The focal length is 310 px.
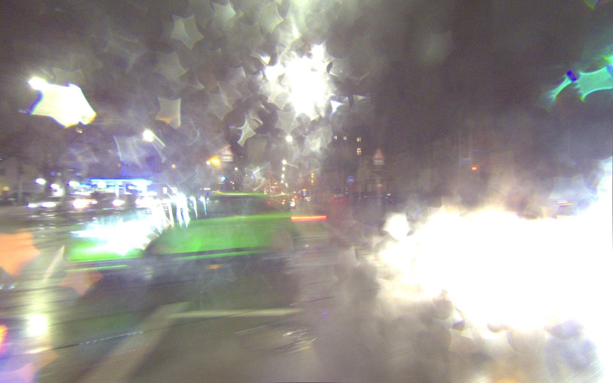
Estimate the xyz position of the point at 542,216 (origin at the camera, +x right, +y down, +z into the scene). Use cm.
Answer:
(301, 28, 405)

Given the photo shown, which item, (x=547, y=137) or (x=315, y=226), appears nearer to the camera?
(x=315, y=226)

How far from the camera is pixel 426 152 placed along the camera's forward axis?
111 feet

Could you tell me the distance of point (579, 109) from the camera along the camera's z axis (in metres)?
37.2

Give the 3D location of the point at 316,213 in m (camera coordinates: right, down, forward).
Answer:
(0.16, 0.39, 6.56)

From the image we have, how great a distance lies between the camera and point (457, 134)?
1116 inches

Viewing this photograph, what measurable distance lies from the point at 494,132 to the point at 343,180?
15.2 metres

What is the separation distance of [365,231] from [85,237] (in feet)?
29.1

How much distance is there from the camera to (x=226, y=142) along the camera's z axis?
20.5 m

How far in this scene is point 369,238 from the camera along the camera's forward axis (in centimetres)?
915

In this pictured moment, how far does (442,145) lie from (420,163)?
18.7 feet

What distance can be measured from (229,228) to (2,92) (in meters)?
45.9

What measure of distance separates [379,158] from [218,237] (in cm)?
1761

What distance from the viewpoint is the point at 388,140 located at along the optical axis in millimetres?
21495

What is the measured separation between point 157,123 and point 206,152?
4.15 m

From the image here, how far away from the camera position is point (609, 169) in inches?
1522

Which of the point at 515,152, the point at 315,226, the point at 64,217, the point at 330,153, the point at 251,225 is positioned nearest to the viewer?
the point at 251,225

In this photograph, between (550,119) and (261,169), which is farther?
(261,169)

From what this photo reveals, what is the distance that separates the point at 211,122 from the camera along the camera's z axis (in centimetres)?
2010

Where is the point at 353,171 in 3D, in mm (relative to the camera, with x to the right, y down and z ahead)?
(3516, -1694, 24935)

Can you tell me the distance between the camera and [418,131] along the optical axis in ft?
117

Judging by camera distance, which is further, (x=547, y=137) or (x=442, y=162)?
(x=547, y=137)

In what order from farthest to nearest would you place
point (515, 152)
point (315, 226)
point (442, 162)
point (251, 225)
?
1. point (442, 162)
2. point (515, 152)
3. point (315, 226)
4. point (251, 225)
